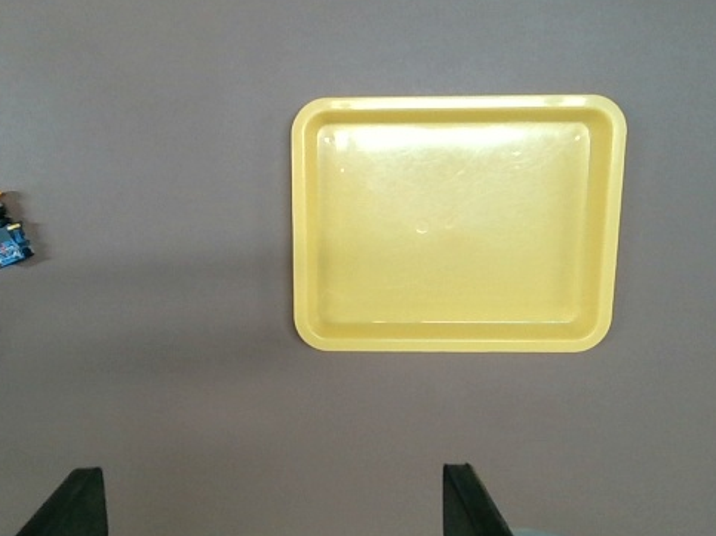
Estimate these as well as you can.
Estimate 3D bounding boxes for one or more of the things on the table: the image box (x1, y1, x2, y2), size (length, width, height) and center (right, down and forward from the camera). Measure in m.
- yellow plastic tray: [292, 95, 626, 352], [0.328, 0.259, 0.024], [0.098, -0.043, 0.610] m

